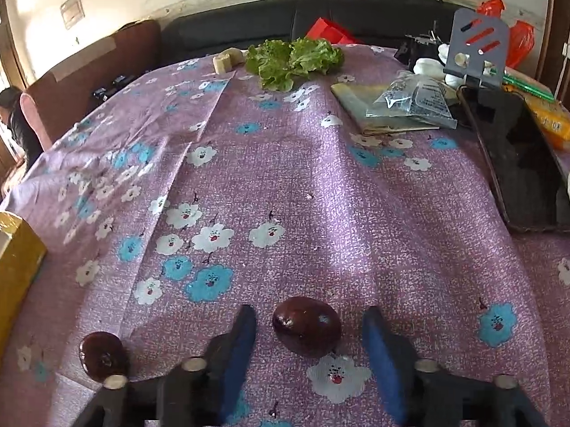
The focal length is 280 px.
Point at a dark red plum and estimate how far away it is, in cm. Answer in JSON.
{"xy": [306, 326], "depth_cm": 10.5}
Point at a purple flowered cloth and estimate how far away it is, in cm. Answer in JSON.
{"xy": [312, 182], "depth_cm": 18.4}
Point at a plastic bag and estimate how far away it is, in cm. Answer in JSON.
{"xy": [415, 104], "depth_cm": 19.7}
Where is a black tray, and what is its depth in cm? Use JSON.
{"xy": [523, 164], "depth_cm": 15.5}
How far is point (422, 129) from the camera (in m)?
0.22
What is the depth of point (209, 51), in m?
1.10
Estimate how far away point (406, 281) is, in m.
0.12
